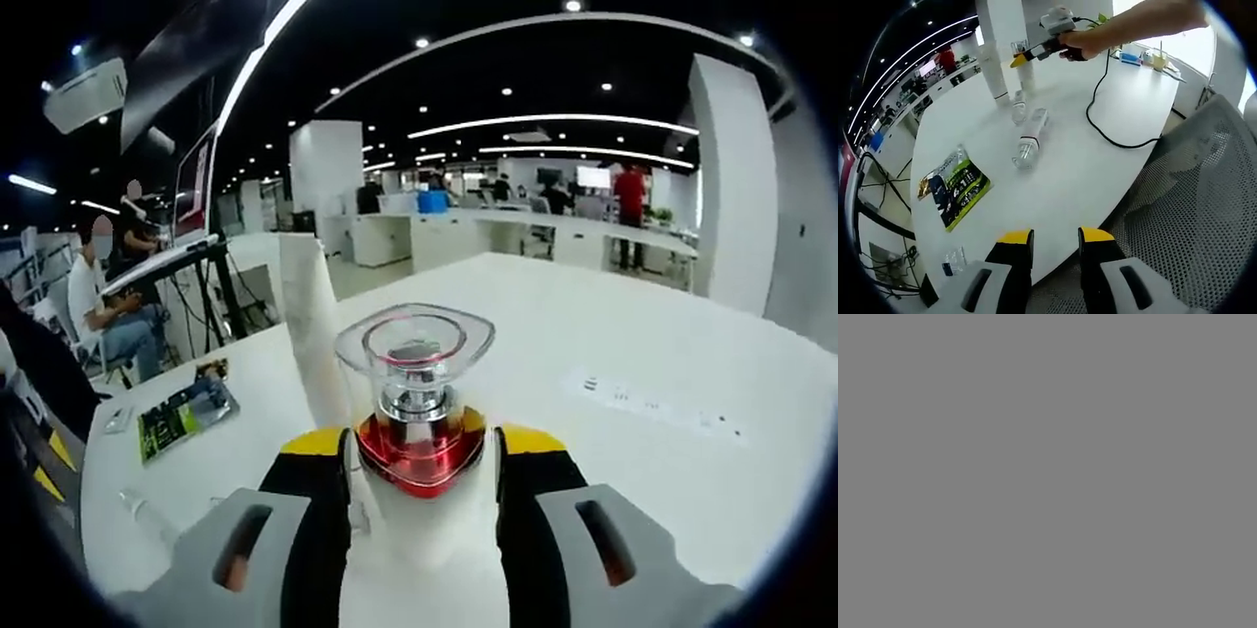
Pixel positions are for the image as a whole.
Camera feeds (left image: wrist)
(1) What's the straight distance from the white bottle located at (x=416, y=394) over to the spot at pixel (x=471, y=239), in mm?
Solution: 2527 millimeters
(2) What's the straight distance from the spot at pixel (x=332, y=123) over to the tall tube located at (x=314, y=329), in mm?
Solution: 4983 millimeters
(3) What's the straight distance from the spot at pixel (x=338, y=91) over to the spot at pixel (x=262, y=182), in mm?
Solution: 2438 millimeters
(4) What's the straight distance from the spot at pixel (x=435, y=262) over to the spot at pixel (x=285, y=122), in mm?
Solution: 3765 millimeters
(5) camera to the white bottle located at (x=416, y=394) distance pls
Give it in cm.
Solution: 7.7 centimeters
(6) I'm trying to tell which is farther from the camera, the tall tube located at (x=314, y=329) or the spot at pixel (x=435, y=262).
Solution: The spot at pixel (x=435, y=262)
